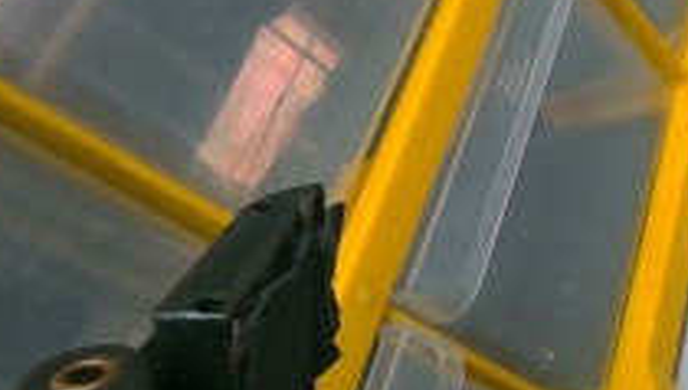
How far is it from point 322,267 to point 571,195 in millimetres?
109

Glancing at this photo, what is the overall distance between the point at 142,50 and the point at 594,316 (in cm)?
13.0

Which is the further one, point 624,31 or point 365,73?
point 624,31

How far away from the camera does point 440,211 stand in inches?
5.93

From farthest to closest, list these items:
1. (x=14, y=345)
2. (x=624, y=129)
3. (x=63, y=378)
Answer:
(x=624, y=129) → (x=14, y=345) → (x=63, y=378)

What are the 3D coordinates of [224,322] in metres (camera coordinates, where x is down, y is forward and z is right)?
(0.013, 0.073, -0.011)

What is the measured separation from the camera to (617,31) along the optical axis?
0.208m

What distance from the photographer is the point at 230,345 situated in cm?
7.3

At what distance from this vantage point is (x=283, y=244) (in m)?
0.088

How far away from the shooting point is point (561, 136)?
18.5cm

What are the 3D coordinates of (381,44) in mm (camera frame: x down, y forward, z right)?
(-33, 156, 9)

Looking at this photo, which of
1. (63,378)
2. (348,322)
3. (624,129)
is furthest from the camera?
(624,129)

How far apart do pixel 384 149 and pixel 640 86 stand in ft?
0.353

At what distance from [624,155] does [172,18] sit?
13.6cm

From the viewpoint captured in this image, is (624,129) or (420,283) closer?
(420,283)

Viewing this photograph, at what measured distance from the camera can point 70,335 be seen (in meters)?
0.114

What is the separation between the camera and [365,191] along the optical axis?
14.7cm

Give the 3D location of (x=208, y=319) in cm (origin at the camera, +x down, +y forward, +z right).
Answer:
(1.2, 7.3, -1.3)

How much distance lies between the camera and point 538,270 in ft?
0.568

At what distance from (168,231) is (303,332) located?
0.142 ft

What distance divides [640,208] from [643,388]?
0.056 m

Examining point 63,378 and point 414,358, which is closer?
point 63,378

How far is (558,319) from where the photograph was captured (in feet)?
0.576
